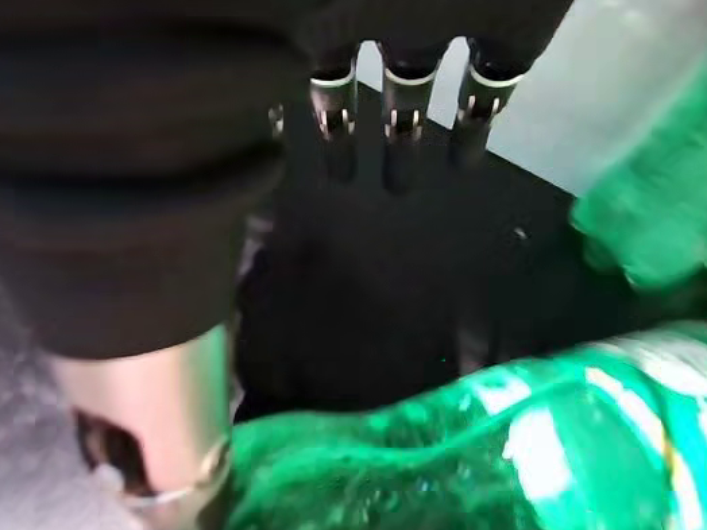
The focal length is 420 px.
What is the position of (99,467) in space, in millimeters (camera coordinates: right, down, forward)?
(-43, 34, 70)

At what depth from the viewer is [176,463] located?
0.071 metres

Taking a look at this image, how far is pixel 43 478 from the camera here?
0.471ft

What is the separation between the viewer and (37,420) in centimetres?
15.0

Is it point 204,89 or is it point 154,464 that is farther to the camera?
point 154,464

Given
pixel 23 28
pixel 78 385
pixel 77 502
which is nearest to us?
pixel 23 28

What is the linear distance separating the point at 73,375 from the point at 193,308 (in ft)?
0.071

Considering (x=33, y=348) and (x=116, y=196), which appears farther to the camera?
(x=33, y=348)

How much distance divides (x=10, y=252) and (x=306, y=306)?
5.46 inches

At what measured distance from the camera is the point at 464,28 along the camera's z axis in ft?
0.234

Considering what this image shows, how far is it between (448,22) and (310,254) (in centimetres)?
13.7

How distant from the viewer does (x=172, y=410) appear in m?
0.067

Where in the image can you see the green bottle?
(494, 468)

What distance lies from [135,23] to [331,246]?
0.532 feet

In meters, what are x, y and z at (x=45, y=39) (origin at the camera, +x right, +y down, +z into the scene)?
(-0.028, -0.021, 0.038)

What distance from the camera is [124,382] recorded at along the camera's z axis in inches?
2.42

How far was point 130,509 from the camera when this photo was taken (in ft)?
0.243

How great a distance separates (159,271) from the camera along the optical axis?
0.055 metres
